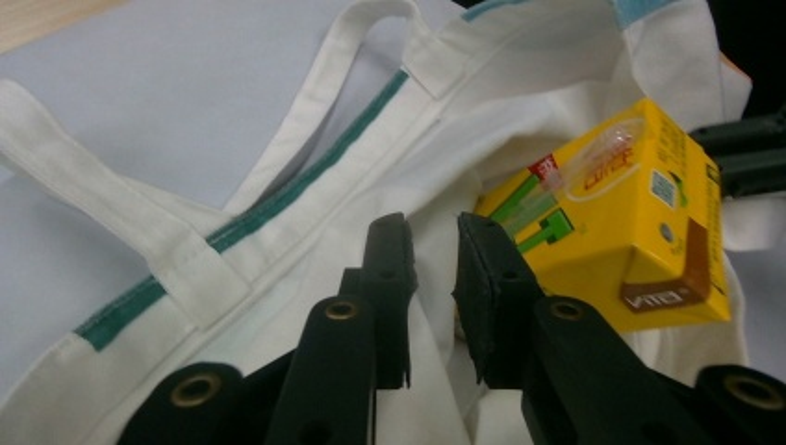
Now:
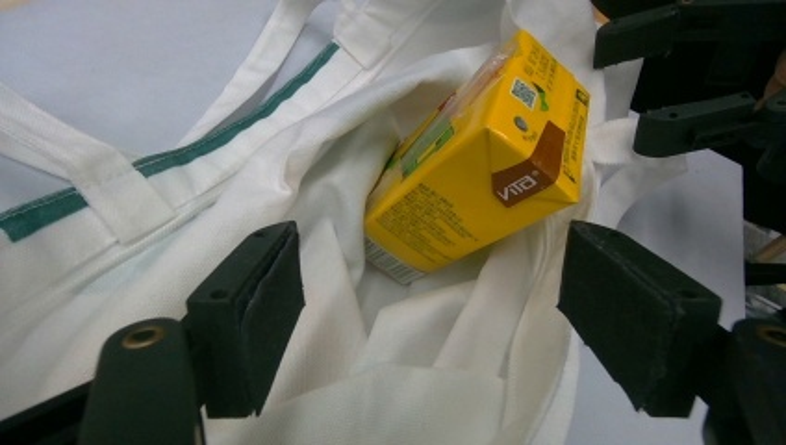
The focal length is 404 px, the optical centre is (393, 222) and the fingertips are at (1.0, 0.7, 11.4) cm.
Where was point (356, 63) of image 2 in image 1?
[426, 94]
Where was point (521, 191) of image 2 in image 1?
[659, 304]
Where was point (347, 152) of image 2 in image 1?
[431, 215]
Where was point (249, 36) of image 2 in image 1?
[304, 57]
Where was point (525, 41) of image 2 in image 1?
[653, 116]
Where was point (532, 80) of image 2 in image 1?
[668, 168]
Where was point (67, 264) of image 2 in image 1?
[150, 362]
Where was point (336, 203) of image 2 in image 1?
[424, 281]
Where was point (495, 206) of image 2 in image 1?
[619, 309]
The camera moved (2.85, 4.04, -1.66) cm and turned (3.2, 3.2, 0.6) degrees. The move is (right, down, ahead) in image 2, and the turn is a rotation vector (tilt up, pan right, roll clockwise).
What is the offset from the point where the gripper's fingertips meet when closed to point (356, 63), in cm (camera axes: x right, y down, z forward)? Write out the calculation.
Same point in image 1: (426, 94)
Lens distortion: small
Without the rotation = (426, 94) rotated by (-3.2, -3.2, -0.6) degrees = (402, 119)
Shift in y = 119 - 63 = 56 px
Pixels from centre = 119 - 222 = -103 px
Depth = (focal length × move down - pixels from centre × move ahead) / shift = (404 × 4.04 - (-103) × (-1.66)) / 56 = (1632.16 - 170.98) / 56 = 1461.18 / 56 = 26.1 cm
Right of the camera = (x - centre x) × depth / focal length = (356 - 393) × 26.1 / 404 = -2.4 cm
Down from the camera = (y - centre y) × depth / focal length = (63 - 222) × 26.1 / 404 = -10.3 cm
Offset = (right, down, depth) - fingertips = (-2.4, -10.3, 26.1) - (1.0, 0.7, 11.4) = (-3.4, -11.0, 14.7) cm
Between the fingers? no
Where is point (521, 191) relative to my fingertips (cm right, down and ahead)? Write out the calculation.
Same point in image 1: (659, 304)
Lens distortion: small
Without the rotation = (659, 304) rotated by (-3.2, -3.2, -0.6) degrees = (632, 322)
Shift in y = 322 - 191 = 131 px
Pixels from centre = 322 - 222 = 100 px
Depth = (focal length × move down - pixels from centre × move ahead) / shift = (404 × 4.04 - 100 × (-1.66)) / 131 = (1632.16 - (-166)) / 131 = 1798.16 / 131 = 13.7 cm
Right of the camera = (x - centre x) × depth / focal length = (521 - 393) × 13.7 / 404 = 4.3 cm
Down from the camera = (y - centre y) × depth / focal length = (191 - 222) × 13.7 / 404 = -1.1 cm
Offset = (right, down, depth) - fingertips = (4.3, -1.1, 13.7) - (1.0, 0.7, 11.4) = (3.3, -1.8, 2.3) cm
Between the fingers? no
